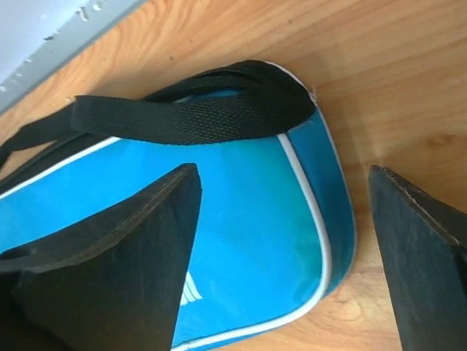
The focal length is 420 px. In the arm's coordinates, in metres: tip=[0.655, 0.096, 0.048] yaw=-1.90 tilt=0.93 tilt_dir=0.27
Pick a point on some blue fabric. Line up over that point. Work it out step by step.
Blue fabric: at (256, 256)
Where the gripper would land: (280, 172)
Gap right in the picture ≈ -0.013 m
Gap up in the picture ≈ -0.036 m
Picture right, in the arm's axes = (cos(yaw), sin(yaw)) = (cos(-1.90), sin(-1.90)) = (-0.323, -0.946)
Picture up, in the arm's axes = (-sin(yaw), cos(yaw)) = (0.946, -0.323)
Move = gap right × picture right + gap up × picture up = -0.013 × (-0.323, -0.946) + (-0.036) × (0.946, -0.323) = (-0.030, 0.024) m
Target = tip + move = (0.655, 0.096) + (-0.030, 0.024) = (0.625, 0.120) m
Length of the move = √((-0.030)² + 0.024²) = 0.038 m
Lined up to begin with (within 0.02 m)? 0.038 ≥ 0.02, so no
